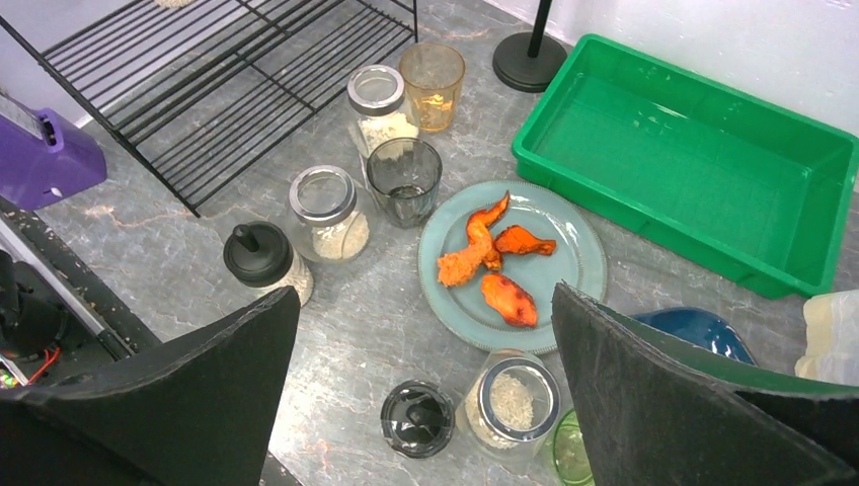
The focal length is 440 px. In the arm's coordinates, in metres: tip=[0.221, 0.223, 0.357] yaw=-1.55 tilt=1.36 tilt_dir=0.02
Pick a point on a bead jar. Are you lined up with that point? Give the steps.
Bead jar: at (332, 220)
Spot straight below the gripper: (426, 395)
Error right in the image ~ -0.095 m
Error up in the image ~ 0.172 m
Image right, in the arm's axes = (cos(yaw), sin(yaw)) = (cos(-1.55), sin(-1.55)) = (0.021, -1.000)
Image up, in the arm's axes = (-sin(yaw), cos(yaw)) = (1.000, 0.021)
Move = error right * image right + error up * image up = -0.095 * (0.021, -1.000) + 0.172 * (1.000, 0.021) = (0.170, 0.099) m
New position = tip + move = (0.221, 0.223) + (0.170, 0.099) = (0.391, 0.322) m
Length of the move = sqrt(0.170**2 + 0.099**2) = 0.197 m
Lined up (within 0.02 m)? 0.197 >= 0.02, so no
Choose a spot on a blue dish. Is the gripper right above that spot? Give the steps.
Blue dish: at (693, 324)
Spot straight below the gripper: (426, 395)
Error right in the image ~ 0.288 m
Error up in the image ~ 0.083 m
Image right, in the arm's axes = (cos(yaw), sin(yaw)) = (cos(-1.55), sin(-1.55)) = (0.021, -1.000)
Image up, in the arm's axes = (-sin(yaw), cos(yaw)) = (1.000, 0.021)
Move = error right * image right + error up * image up = 0.288 * (0.021, -1.000) + 0.083 * (1.000, 0.021) = (0.089, -0.286) m
New position = tip + move = (0.221, 0.223) + (0.089, -0.286) = (0.310, -0.063) m
Length of the move = sqrt(0.089**2 + (-0.286)**2) = 0.300 m
Lined up (within 0.02 m)? 0.300 >= 0.02, so no
